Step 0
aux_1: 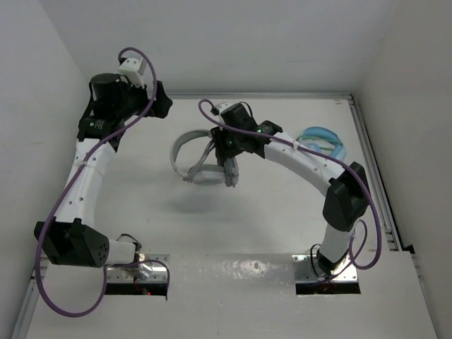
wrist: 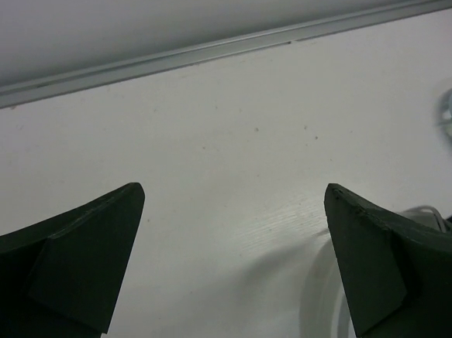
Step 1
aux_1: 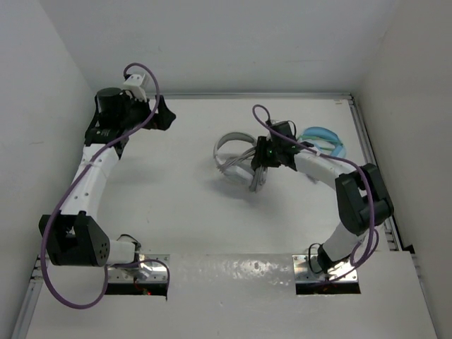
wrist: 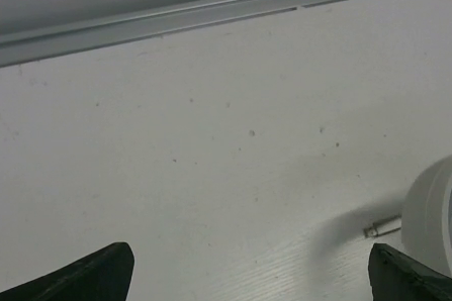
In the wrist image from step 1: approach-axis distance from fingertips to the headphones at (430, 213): 0.110 meters
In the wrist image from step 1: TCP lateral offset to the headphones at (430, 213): right 0.136 meters
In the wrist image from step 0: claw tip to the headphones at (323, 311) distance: 0.376 meters
